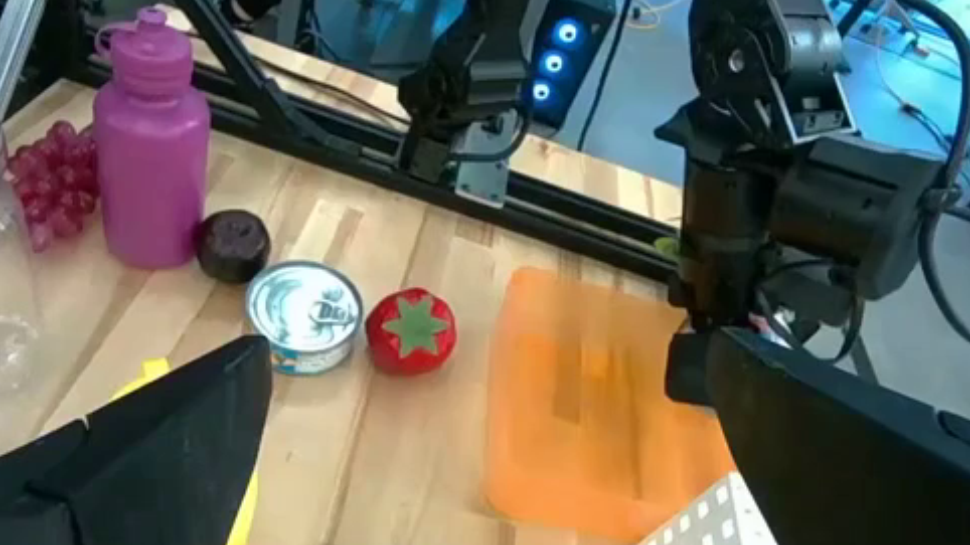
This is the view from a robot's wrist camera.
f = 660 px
[INFO] end effector lateral offset to the small can seen at (300, 298): Left: 4.6 inches
[INFO] forward end effector travel left to the small can seen at (300, 298): 13.5 inches
